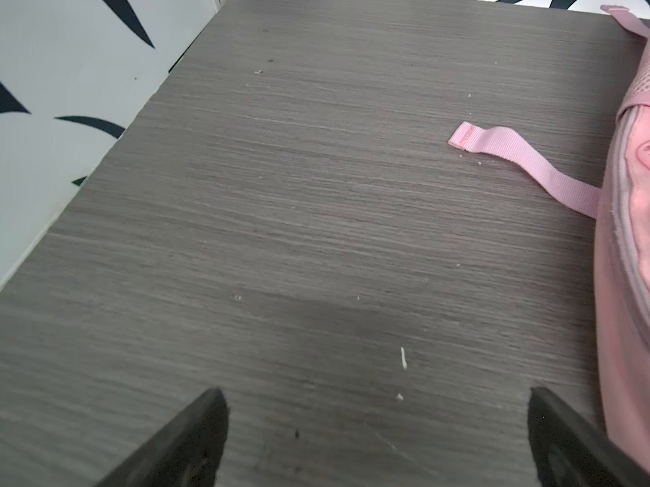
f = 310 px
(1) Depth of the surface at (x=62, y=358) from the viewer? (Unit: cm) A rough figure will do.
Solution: 20
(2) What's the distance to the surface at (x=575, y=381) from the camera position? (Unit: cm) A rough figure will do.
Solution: 15
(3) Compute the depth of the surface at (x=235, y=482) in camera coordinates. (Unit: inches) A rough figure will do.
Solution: 6
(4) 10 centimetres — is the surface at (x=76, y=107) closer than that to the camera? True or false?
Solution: false
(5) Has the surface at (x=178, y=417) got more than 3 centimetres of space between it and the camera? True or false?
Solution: true
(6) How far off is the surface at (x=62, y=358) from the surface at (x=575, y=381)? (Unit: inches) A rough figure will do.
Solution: 11
